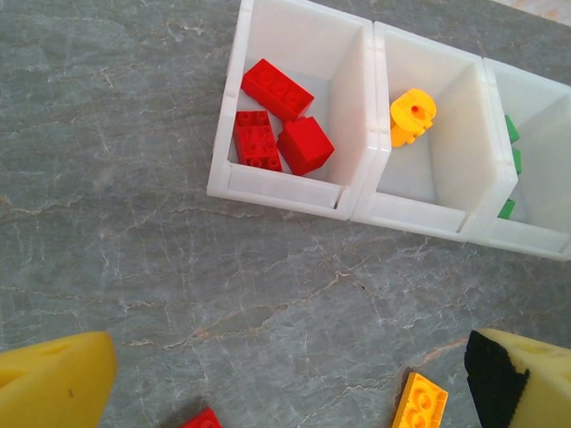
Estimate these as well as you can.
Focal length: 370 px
Q1. I'm wondering how far the counter at (126,223) is from the containers at (285,191). Answer in cm. Reply in plain English.
A1. In the real scene, the containers at (285,191) and the counter at (126,223) are separated by 12.6 cm, point to point.

Q2. Is the surface at (39,238) less than 20 cm out from the lens? Yes or no?
A2. No

Q3. distance from the surface at (73,190) to the surface at (283,242) in cm? Reply in plain English.
A3. Between the surface at (73,190) and the surface at (283,242), the distance is 17.1 cm.

Q4. What depth does the camera see the containers at (285,191) at in cm? Reply in plain English.
A4. The containers at (285,191) has a depth from the camera of 28.5 cm.

Q5. Which sits in front relative to the camera, the surface at (87,6) or the surface at (95,188)? Reply in plain English.
A5. For the surface at (87,6) versus the surface at (95,188), closer to the camera is the surface at (95,188).

Q6. From the surface at (236,321), how far is the surface at (87,6) in cm? Reply in plain English.
A6. In the real scene, the surface at (236,321) and the surface at (87,6) are separated by 32.8 cm, point to point.

Q7. Find the distance between the surface at (236,321) and the camera. Answer in cm. Reply in plain English.
A7. The z-distance from the camera to the surface at (236,321) is 27.8 cm.

